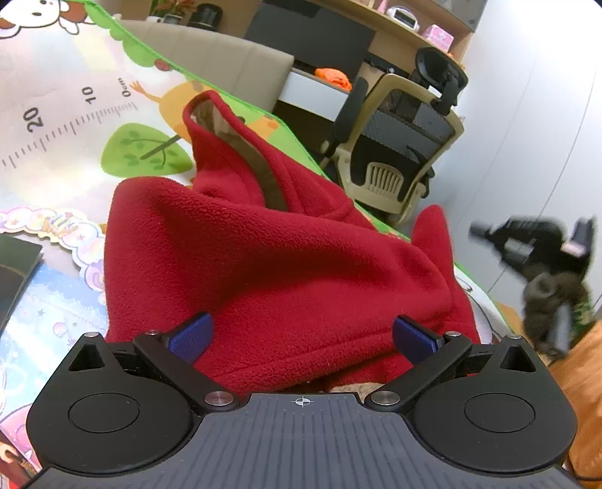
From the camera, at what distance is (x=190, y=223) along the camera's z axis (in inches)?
5.16

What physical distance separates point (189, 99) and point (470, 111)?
1374mm

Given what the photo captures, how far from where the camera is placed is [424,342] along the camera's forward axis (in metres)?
0.100

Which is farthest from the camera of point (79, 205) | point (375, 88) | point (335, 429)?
point (375, 88)

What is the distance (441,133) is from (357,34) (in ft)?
2.915

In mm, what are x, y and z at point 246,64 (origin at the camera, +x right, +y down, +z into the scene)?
(-239, -799, 1008)

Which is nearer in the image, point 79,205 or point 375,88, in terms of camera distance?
point 79,205

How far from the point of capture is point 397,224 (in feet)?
3.702

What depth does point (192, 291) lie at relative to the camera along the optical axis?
134 millimetres

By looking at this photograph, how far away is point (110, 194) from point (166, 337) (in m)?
0.226

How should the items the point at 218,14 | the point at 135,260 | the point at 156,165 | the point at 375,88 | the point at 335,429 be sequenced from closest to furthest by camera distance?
the point at 335,429 < the point at 135,260 < the point at 156,165 < the point at 375,88 < the point at 218,14

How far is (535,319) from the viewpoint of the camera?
23.7cm

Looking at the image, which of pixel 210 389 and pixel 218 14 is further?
pixel 218 14

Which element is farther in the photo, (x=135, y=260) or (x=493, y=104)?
(x=493, y=104)

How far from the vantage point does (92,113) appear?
0.873 ft

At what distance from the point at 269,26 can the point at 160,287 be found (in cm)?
167.6

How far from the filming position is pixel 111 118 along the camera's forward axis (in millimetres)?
302

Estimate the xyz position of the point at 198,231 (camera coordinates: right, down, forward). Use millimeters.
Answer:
(-51, -9, 132)

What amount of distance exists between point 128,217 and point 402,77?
924 millimetres

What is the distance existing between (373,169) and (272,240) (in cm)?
97.2

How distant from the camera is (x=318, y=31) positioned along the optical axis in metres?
1.254

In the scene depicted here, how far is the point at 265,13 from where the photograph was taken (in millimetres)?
1173

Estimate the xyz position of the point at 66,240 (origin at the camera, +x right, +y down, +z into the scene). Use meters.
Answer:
(-0.178, -0.007, 0.157)
